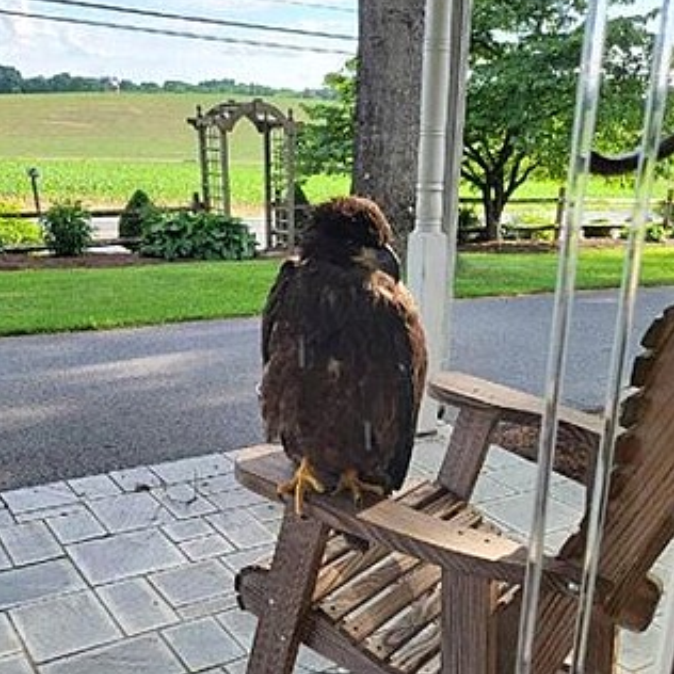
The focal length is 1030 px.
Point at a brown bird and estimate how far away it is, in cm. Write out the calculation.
Position in the image: (342, 355)
Edges: (342, 491), (346, 197)
Size in the image = √((346 − 342)² + (491 − 197)²) = 294 px
Actual size ≈ 59.7 cm
Distance = focal length × actual size / size in the image = 1030 × 59.7 / 294 = 209.2 cm
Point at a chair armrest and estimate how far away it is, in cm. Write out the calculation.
Position in the image: (393, 523)
Edges: (235, 468), (564, 570)
Size in the image = √((564 − 235)² + (570 − 468)²) = 344 px
Actual size ≈ 66.3 cm
Distance = focal length × actual size / size in the image = 1030 × 66.3 / 344 = 198.5 cm
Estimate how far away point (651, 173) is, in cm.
125.1
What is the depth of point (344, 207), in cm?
205.6
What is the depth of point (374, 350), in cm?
206.3
